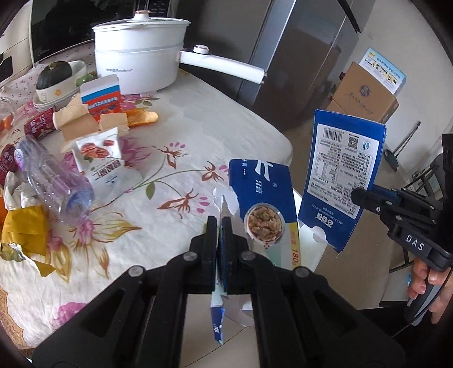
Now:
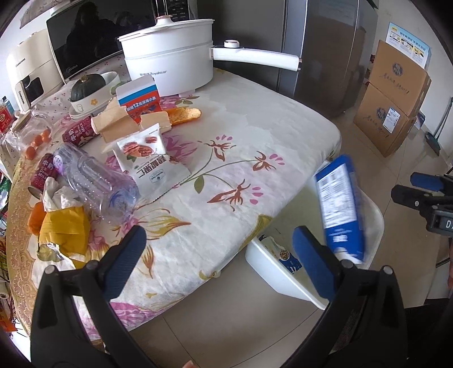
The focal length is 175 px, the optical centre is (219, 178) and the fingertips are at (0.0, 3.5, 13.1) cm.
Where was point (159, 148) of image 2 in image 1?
[115, 152]
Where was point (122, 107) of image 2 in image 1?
[84, 105]
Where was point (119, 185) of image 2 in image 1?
[76, 188]
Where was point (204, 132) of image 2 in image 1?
[159, 137]
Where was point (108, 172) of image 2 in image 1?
[66, 173]
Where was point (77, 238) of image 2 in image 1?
[37, 238]
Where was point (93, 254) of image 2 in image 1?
[52, 255]
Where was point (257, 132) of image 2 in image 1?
[210, 142]
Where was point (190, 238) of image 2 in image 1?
[141, 242]
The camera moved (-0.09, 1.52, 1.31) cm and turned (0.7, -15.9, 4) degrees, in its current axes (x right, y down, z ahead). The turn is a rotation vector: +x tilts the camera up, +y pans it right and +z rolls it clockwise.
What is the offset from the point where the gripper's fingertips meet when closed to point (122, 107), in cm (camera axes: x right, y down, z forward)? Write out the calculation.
Match in image 1: (84, 105)
Lens distortion: too large to triangulate
Estimated depth ~ 23.5 cm
Right of the camera ~ -15.7 cm
Down from the camera ~ -11.5 cm
Offset = (right, down, depth) - fingertips = (-15.7, -11.5, 23.5) - (0.0, 3.5, 13.1) = (-15.7, -15.0, 10.4) cm
Is that point where the fingertips would close? no
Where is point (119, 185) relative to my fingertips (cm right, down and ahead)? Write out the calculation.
Match in image 1: (76, 188)
Lens distortion: too large to triangulate
Estimated depth ~ 17.1 cm
Right of the camera ~ -11.0 cm
Down from the camera ~ 0.8 cm
Offset = (right, down, depth) - fingertips = (-11.0, 0.8, 17.1) - (0.0, 3.5, 13.1) = (-11.0, -2.7, 4.0) cm
Is that point where the fingertips would close? no
